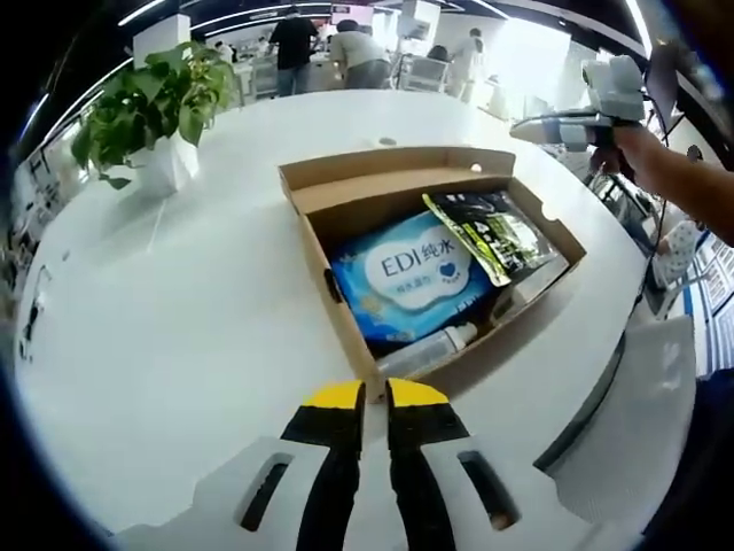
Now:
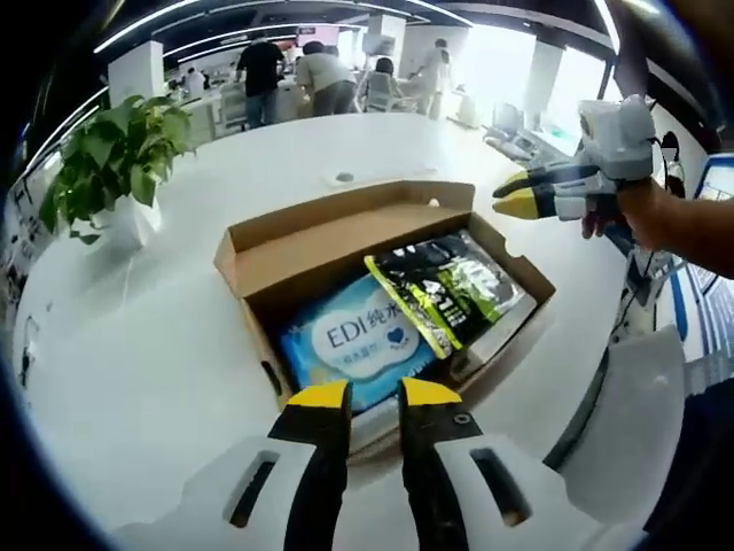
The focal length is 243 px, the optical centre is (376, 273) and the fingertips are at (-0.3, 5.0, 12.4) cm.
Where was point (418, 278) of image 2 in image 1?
[470, 219]
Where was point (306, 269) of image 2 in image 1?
[370, 196]
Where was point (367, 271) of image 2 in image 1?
[424, 208]
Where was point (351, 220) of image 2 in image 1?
[400, 173]
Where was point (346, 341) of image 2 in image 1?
[400, 271]
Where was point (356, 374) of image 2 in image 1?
[407, 304]
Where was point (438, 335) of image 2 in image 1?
[491, 266]
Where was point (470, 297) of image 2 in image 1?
[515, 244]
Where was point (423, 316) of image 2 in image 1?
[477, 249]
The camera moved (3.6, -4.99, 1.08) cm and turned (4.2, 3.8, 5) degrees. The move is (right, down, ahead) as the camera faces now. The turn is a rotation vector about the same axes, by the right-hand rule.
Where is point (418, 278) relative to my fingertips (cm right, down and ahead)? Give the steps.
Same point in image 1: (470, 219)
Lens distortion: too large to triangulate
Depth ≈ 22.8 cm
Right of the camera = (x − centre x) × depth / focal length = (418 − 376) × 22.8 / 243 = 3.9 cm
Down from the camera = (y − centre y) × depth / focal length = (278 − 273) × 22.8 / 243 = 0.5 cm
Offset = (right, down, depth) − fingertips = (3.9, 0.5, 22.8) − (-0.3, 5.0, 12.4) = (4.2, -4.5, 10.4) cm
Between the fingers? no
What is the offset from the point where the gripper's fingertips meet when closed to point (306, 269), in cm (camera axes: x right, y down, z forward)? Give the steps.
Same point in image 1: (370, 196)
Lens distortion: small
Without the rotation = (370, 196) rotated by (-4.2, -3.8, -5) degrees = (348, 216)
Shift in y = 216 − 269 = -53 px
Pixels from centre = 216 − 273 = -57 px
Depth = (focal length × move down − pixels from centre × move ahead) / shift = (243 × (-4.99) − (-57) × 1.08) / (-53) = (-1212.57 − (-61.56)) / (-53) = -1151.01 / (-53) = 21.7 cm
Right of the camera ≈ -6.4 cm
Down from the camera ≈ -0.4 cm
Offset = (right, down, depth) − fingertips = (-6.4, -0.4, 21.7) − (-0.3, 5.0, 12.4) = (-6.1, -5.4, 9.3) cm
Between the fingers? no
